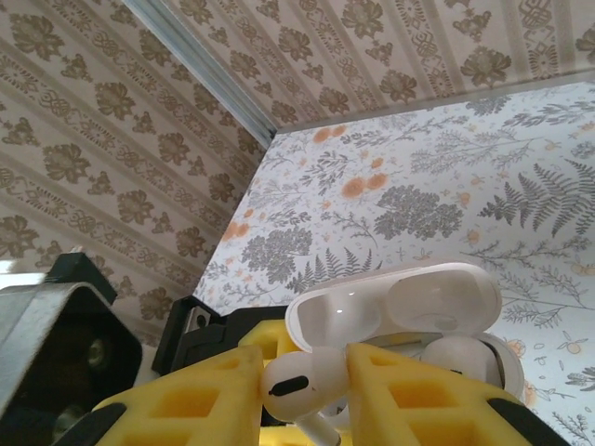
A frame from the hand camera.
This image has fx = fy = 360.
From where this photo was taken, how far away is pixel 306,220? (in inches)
~24.2 in

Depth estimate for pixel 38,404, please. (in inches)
~3.1 in

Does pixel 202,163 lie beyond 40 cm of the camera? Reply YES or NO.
YES

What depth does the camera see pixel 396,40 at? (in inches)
~21.8 in

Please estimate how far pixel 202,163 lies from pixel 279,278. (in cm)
~34.6 cm

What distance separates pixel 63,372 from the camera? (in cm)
~8.6 cm

